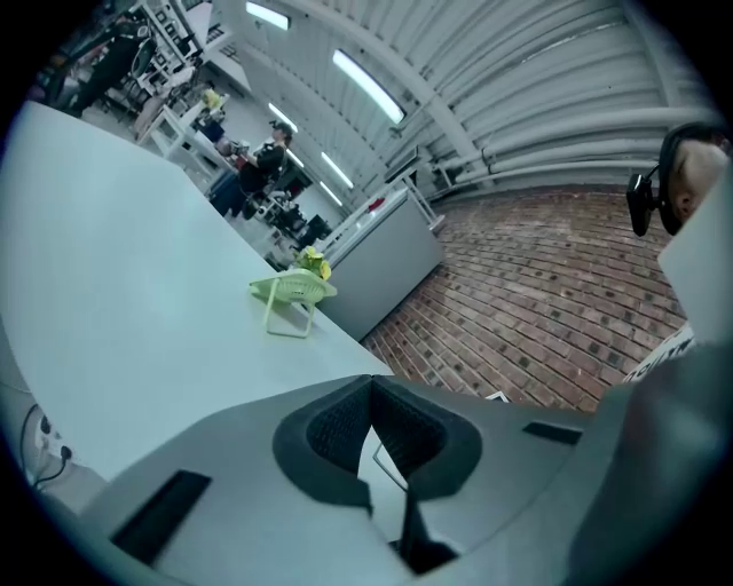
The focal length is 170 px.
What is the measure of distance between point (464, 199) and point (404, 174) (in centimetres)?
91.2

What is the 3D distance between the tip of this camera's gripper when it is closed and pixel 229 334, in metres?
0.236

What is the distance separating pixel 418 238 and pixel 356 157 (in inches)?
141.70

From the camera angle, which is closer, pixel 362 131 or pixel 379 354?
pixel 379 354

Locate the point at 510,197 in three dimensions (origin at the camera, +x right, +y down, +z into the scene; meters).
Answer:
(1.279, -0.847, 1.211)

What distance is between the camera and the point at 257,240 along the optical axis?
119.52 inches

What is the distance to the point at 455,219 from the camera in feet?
5.458

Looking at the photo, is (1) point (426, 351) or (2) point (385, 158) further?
(2) point (385, 158)

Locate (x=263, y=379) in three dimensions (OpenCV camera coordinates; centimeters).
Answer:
(-14.7, 12.4, 20.4)

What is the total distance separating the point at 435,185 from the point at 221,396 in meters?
2.740

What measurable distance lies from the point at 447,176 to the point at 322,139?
12.301ft

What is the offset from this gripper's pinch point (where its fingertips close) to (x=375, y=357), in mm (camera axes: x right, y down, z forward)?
(16, 239, 610)

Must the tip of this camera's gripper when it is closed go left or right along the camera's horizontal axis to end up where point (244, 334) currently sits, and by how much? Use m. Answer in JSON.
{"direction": "left", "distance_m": 0.207}

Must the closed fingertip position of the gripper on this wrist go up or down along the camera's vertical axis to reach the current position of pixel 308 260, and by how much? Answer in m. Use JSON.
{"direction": "up", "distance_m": 0.138}

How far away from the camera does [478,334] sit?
72.0cm

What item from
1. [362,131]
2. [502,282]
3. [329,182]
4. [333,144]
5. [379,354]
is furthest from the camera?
[329,182]

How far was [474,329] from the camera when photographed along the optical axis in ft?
2.474

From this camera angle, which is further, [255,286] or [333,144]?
[333,144]

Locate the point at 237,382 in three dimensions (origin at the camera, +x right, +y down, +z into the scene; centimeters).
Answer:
(-16.0, 11.3, 16.6)

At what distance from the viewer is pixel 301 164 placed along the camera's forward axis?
13.048 feet

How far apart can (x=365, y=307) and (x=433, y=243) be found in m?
0.648

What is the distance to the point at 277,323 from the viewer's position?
340mm

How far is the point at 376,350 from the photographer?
1.132m

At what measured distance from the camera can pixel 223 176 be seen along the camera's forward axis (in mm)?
1308

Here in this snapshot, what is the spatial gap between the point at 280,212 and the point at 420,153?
4091mm

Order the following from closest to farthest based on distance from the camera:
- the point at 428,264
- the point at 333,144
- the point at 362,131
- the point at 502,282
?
the point at 502,282 → the point at 428,264 → the point at 362,131 → the point at 333,144

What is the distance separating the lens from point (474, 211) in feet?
4.876
